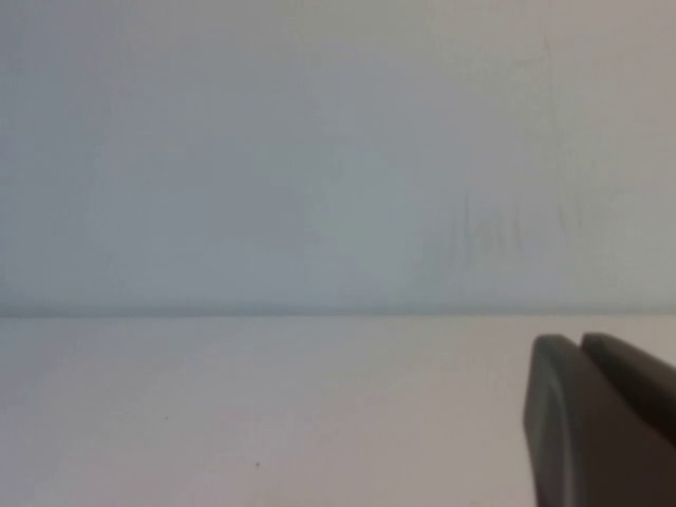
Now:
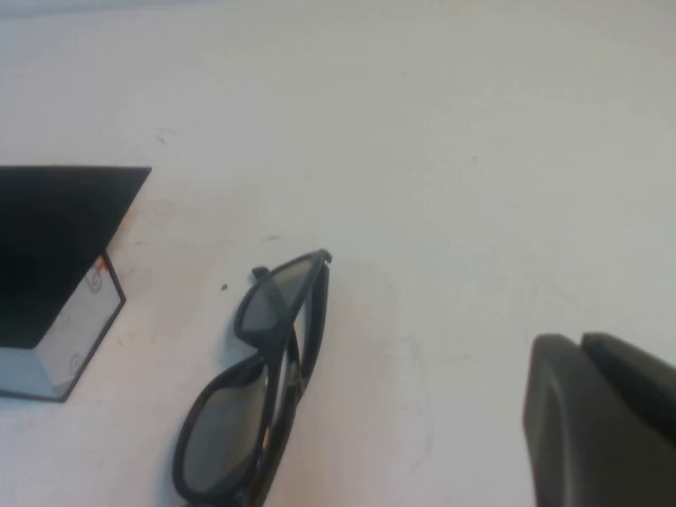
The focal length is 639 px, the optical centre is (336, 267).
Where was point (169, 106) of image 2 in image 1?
[493, 462]
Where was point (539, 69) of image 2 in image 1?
out of view
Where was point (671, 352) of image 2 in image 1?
out of view
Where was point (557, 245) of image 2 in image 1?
out of view
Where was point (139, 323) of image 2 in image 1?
out of view
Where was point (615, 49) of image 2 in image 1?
out of view
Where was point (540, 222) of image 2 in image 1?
out of view
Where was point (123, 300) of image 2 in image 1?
out of view
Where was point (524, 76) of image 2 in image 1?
out of view
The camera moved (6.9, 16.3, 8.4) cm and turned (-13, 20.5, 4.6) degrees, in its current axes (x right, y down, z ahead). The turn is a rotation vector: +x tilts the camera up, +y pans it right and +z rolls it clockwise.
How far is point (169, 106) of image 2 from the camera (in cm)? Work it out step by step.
Same point in image 1: (493, 462)
Lens distortion: small
Corrected for the turn = (493, 462) rotated by (13, -20.5, -4.6) degrees = (267, 304)
Parallax in y = 304 − 106 = 198 px
Pixels from centre = 304 − 267 = 37 px
Depth = (focal length × move down − pixels from centre × move ahead) ÷ parallax = (639 × 16.3 − 37 × 8.4) ÷ 198 = (10415.7 − 310.8) ÷ 198 = 10104.9 ÷ 198 = 51.0 cm
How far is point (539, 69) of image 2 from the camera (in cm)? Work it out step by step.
Same point in image 1: out of view, so can't triangulate
Depth by eye ≈ 51.2 cm
